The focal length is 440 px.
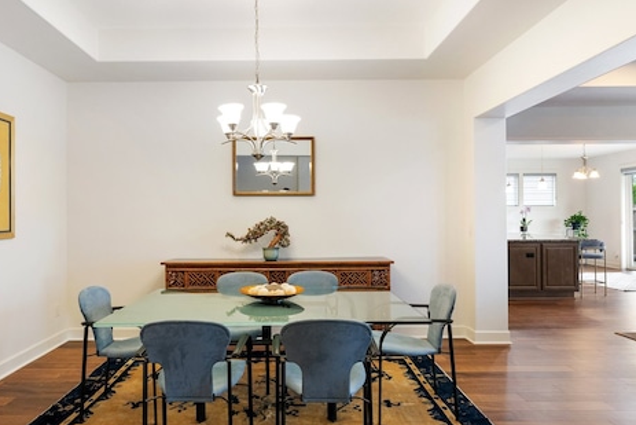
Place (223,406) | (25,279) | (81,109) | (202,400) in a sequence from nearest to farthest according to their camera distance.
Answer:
1. (202,400)
2. (223,406)
3. (25,279)
4. (81,109)

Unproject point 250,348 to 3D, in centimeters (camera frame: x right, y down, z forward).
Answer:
(-41, 82, 262)

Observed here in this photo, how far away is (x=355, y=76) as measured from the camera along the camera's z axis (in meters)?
4.49

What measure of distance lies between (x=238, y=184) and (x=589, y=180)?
33.8ft

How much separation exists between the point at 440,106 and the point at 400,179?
34.5 inches

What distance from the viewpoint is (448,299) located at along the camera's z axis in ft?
9.67

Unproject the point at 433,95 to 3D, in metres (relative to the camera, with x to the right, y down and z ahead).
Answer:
(1.20, -1.23, 4.71)

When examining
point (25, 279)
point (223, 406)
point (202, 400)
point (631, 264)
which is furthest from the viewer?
point (631, 264)

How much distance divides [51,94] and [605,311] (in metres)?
7.22

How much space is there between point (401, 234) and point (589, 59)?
2344 millimetres

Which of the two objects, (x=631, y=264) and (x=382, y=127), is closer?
(x=382, y=127)

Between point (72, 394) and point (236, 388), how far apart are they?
121 centimetres

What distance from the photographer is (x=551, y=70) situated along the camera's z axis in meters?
3.19

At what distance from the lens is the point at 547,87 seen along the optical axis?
3.45 metres

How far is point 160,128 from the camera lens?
14.8ft

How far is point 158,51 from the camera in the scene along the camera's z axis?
393cm

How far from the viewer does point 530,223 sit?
36.4 feet

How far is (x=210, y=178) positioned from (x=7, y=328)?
225 cm

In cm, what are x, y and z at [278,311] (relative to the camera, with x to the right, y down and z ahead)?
(-25, 60, 264)

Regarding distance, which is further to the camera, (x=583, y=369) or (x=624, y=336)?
(x=624, y=336)

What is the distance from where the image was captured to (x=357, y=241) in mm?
4660

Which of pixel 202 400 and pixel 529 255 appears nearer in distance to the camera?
pixel 202 400

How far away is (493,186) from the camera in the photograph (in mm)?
4524
